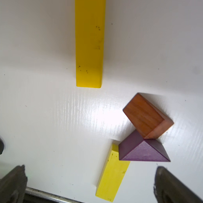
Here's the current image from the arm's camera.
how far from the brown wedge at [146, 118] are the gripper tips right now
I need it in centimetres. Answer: Around 8.7 centimetres, I'd say.
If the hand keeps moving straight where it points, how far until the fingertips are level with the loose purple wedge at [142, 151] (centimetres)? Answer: The loose purple wedge at [142, 151] is 4.7 centimetres ahead.
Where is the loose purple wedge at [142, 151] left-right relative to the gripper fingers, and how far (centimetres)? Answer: Just about 6.0 centimetres right.
